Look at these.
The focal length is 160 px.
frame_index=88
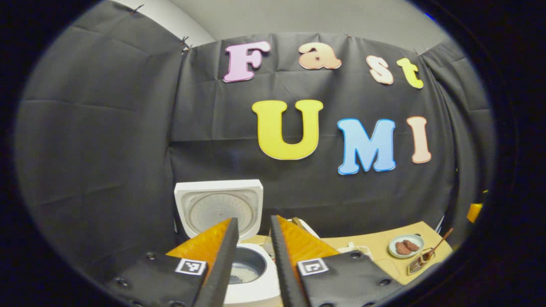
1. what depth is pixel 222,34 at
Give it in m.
1.930 m
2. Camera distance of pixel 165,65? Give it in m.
0.723 m
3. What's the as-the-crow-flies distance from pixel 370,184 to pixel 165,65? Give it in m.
1.471 m
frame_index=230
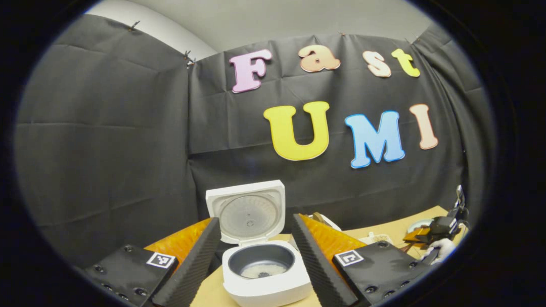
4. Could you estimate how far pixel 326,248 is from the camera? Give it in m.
0.090 m
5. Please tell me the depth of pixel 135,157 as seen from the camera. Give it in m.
0.563 m
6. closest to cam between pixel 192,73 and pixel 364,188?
pixel 364,188
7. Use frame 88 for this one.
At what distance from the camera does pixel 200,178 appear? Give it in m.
0.849 m
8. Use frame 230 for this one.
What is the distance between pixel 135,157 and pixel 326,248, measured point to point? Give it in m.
0.836 m
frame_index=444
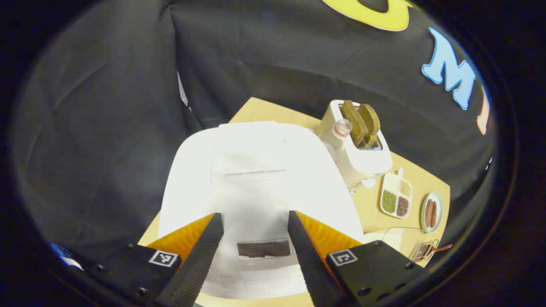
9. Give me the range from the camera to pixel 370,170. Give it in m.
0.306 m
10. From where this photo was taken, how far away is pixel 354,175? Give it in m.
0.319 m
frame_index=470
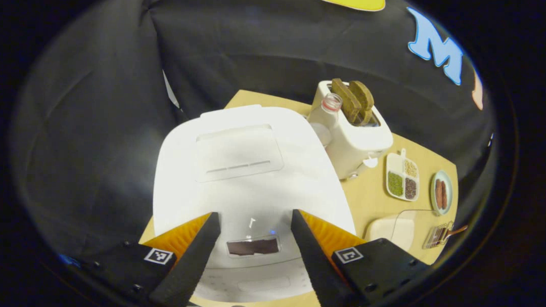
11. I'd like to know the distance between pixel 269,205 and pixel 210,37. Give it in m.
0.593 m
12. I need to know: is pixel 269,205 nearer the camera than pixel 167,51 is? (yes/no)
yes
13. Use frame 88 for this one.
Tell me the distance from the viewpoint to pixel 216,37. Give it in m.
1.995 m
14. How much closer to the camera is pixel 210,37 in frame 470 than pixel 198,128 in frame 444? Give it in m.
0.514 m
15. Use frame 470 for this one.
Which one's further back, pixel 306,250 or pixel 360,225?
pixel 360,225
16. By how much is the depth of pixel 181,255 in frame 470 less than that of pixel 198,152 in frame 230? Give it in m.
0.884 m
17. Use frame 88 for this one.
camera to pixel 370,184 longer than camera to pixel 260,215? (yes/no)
yes
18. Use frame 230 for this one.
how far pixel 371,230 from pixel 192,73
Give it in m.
1.658 m
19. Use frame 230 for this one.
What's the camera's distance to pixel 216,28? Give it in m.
1.639 m
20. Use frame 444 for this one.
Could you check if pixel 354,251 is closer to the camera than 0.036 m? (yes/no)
no
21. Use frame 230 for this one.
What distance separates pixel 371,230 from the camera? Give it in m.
0.656 m
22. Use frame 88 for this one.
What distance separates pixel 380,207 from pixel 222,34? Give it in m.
3.230 m
